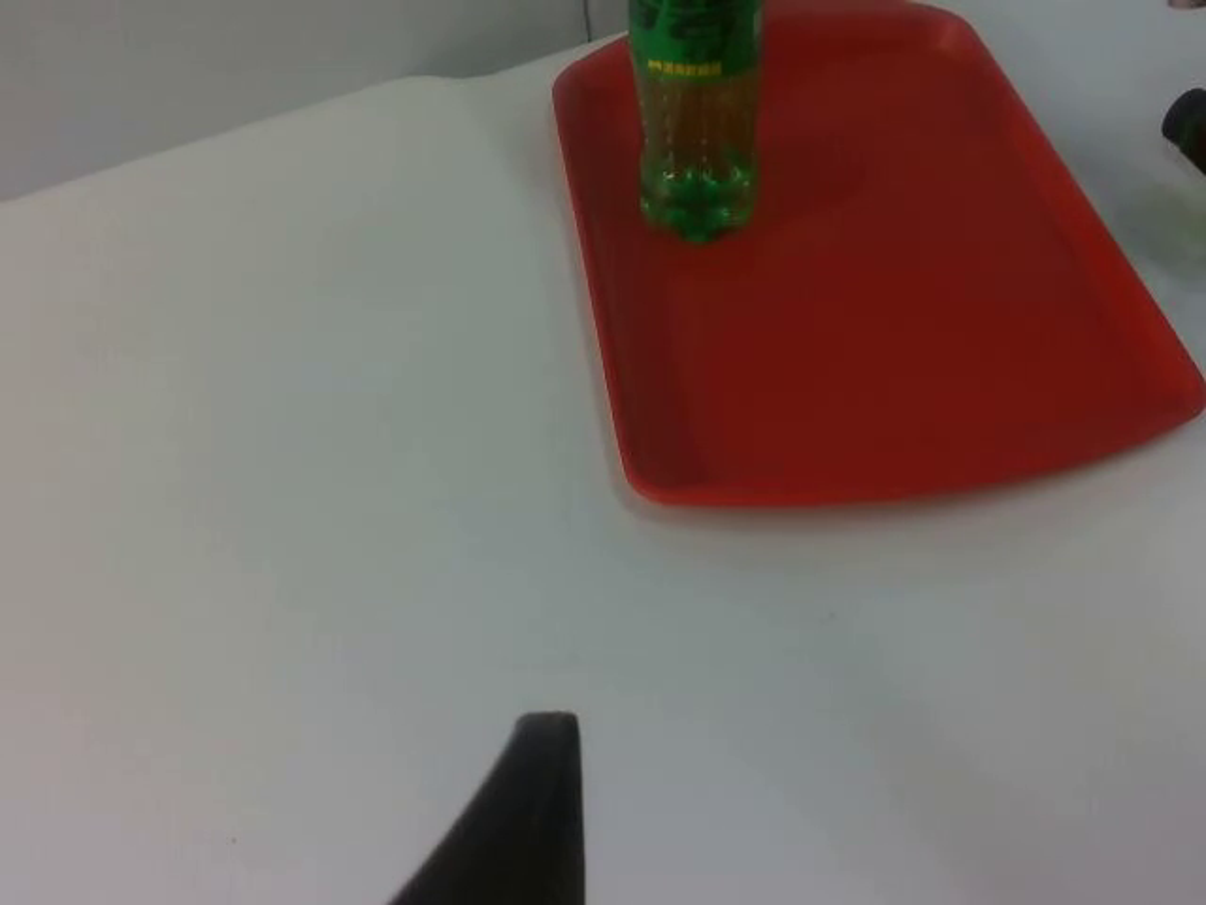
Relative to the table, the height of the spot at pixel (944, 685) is 0.0 inches.
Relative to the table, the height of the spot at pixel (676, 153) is 2.2 inches.
